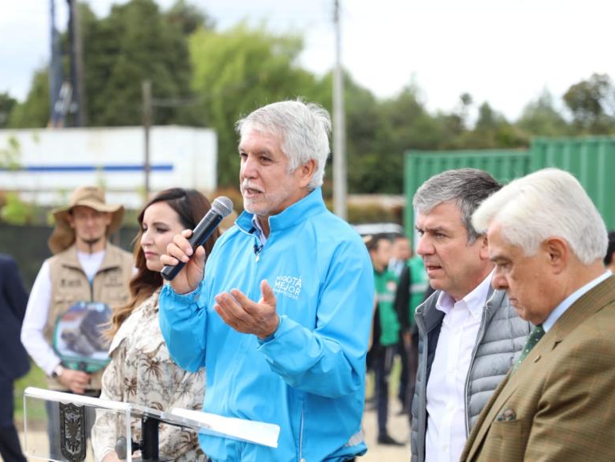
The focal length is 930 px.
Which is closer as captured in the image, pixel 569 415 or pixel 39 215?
pixel 569 415

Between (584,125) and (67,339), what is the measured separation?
31324 mm

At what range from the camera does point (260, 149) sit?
322 cm

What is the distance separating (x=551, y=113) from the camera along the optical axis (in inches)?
2200

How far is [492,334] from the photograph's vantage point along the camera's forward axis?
3121mm

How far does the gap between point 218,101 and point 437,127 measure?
1501 cm

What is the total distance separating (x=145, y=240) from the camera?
13.6 feet

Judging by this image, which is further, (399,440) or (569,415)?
(399,440)

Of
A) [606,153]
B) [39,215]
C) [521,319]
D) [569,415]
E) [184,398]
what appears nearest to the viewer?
[569,415]

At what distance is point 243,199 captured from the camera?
331 centimetres

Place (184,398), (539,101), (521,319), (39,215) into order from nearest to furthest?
(521,319) < (184,398) < (39,215) < (539,101)

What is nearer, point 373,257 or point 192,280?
point 192,280

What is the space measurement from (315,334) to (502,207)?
2.88ft

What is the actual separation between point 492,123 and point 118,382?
49.1 m

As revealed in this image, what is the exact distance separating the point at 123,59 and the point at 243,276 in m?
55.8

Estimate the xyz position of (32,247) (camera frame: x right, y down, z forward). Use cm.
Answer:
(-444, 26, 1503)

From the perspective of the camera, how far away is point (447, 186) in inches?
128

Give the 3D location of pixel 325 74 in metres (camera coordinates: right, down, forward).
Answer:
(1.29, -11.01, 65.69)

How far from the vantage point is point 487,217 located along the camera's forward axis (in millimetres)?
2436

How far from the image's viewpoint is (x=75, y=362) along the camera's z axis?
5.57 meters

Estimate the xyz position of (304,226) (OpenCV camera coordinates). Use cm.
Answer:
(-1, -2, 327)

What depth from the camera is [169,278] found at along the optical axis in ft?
10.1

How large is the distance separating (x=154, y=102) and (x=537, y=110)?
23.9 meters
